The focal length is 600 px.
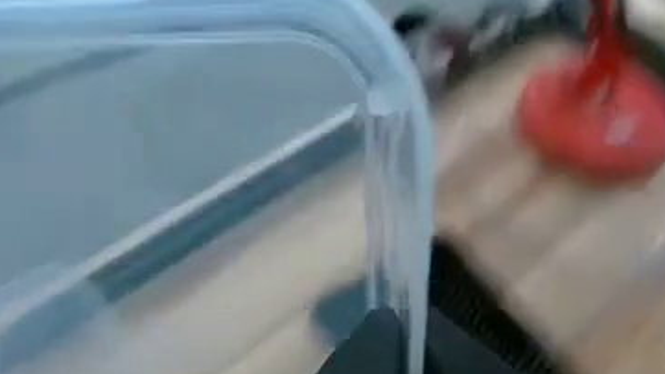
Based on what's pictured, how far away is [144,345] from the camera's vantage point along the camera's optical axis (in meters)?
0.422

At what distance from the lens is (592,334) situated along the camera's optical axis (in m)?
0.450

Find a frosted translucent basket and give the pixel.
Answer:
(94, 174)

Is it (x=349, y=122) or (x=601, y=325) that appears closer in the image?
(x=601, y=325)

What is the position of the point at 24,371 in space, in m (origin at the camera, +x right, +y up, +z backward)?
(-0.213, -0.128, -0.410)

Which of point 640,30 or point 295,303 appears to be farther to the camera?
point 640,30

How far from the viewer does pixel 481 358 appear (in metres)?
0.080

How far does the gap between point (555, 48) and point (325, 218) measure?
0.353 m

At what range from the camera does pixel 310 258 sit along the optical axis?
0.478 m

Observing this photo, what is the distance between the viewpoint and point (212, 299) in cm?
44.9

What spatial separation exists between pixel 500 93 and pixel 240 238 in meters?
0.318

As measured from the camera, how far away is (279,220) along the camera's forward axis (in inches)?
19.76

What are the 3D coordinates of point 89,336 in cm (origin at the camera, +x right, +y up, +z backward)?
(-17.5, -10.8, -42.7)

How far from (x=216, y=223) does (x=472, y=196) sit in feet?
0.741

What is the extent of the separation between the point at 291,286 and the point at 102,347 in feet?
0.468

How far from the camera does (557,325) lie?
1.491 feet

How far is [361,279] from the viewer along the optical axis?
465 millimetres
